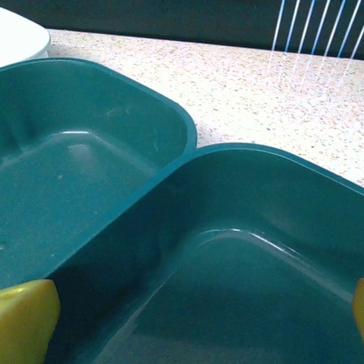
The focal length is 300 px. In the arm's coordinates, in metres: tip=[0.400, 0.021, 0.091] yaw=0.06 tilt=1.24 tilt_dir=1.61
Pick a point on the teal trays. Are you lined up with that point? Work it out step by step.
Teal trays: pixel (275, 155)
Going straight down, the gripper lands at: (194, 359)
Offset right in the picture ≈ 0.038 m
Offset up in the picture ≈ 0.079 m
Picture right, in the arm's axes = (cos(yaw), sin(yaw)) = (cos(0.06), sin(0.06)) = (0.998, 0.060)
Picture up, in the arm's axes = (-sin(yaw), cos(yaw)) = (-0.060, 0.998)
Move = offset right · picture right + offset up · picture up = 0.038 · (0.998, 0.060) + 0.079 · (-0.060, 0.998) = (0.033, 0.081) m
Goal = tip + move = (0.400, 0.021) + (0.033, 0.081) = (0.433, 0.102) m
Distance to move = √(0.033² + 0.081²) = 0.087 m
Lined up (within 0.02 m)? 0.087 ≥ 0.02, so no
